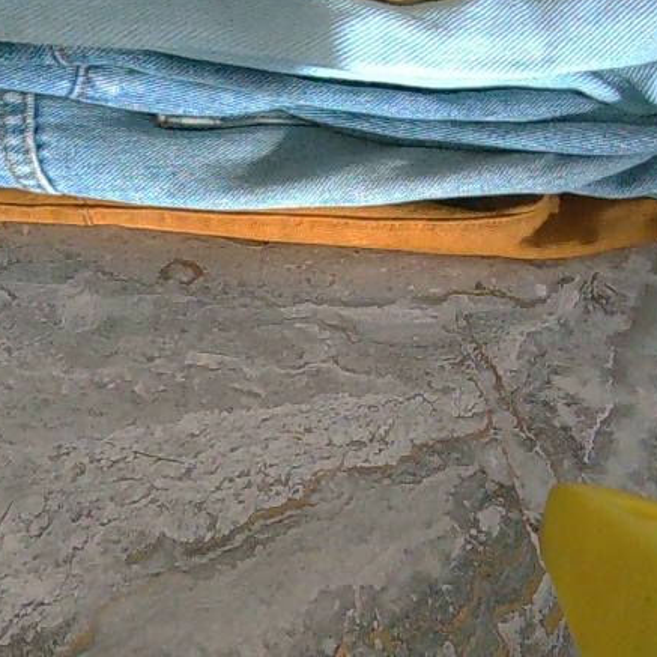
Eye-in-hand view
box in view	false
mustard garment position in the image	column 367, row 220
